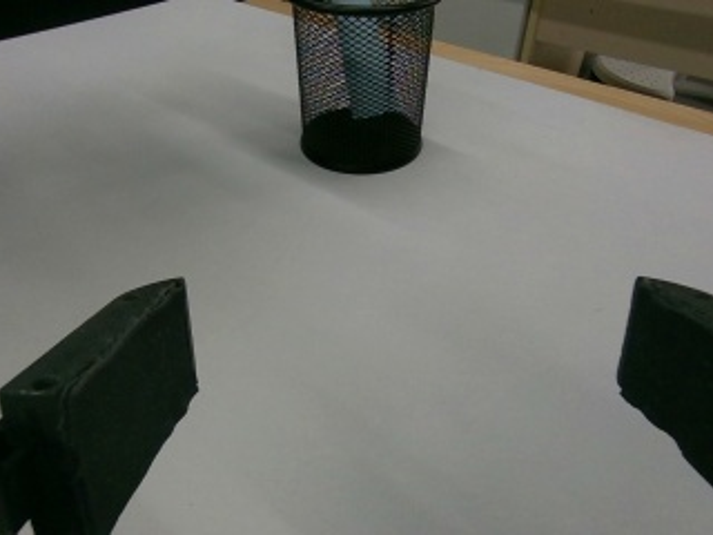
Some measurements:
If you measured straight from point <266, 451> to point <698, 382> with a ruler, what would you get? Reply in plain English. A string stretched from point <266, 451> to point <698, 382> would measure 13.8 centimetres.
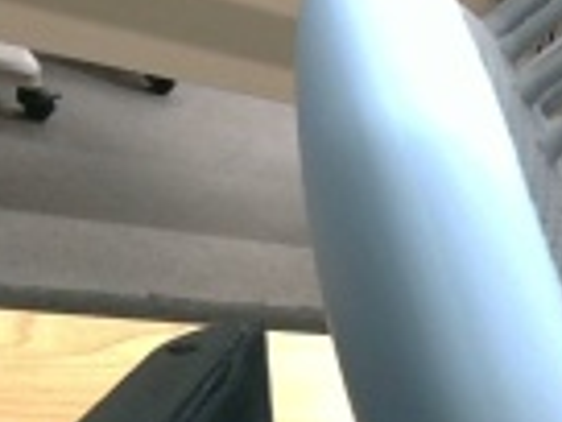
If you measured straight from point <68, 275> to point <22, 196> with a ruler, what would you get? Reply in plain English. A string stretched from point <68, 275> to point <22, 196> would measure 21.6 centimetres.
